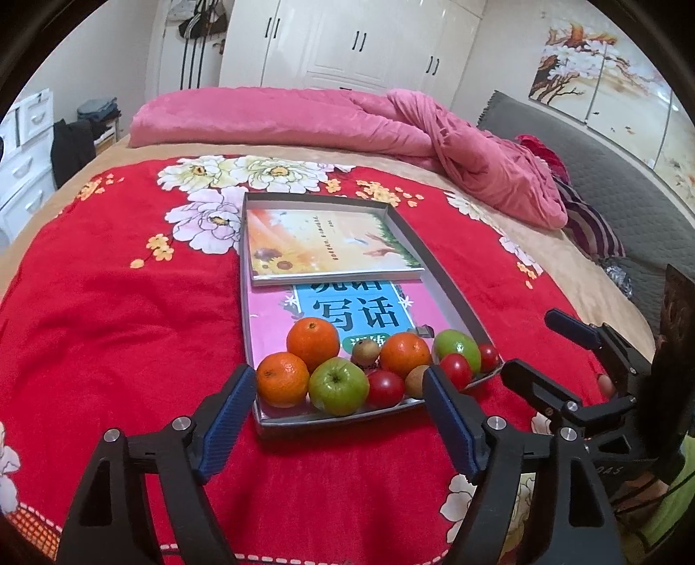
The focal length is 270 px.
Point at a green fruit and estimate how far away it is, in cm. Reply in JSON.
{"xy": [339, 387], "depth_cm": 15.4}
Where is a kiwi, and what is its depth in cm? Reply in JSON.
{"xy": [365, 352], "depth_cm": 20.9}
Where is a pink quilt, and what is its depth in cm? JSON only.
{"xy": [404, 124], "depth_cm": 71.0}
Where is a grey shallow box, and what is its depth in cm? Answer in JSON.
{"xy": [442, 295], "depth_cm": 30.4}
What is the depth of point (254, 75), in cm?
169.5
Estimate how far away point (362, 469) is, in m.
0.164
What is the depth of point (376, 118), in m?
0.688
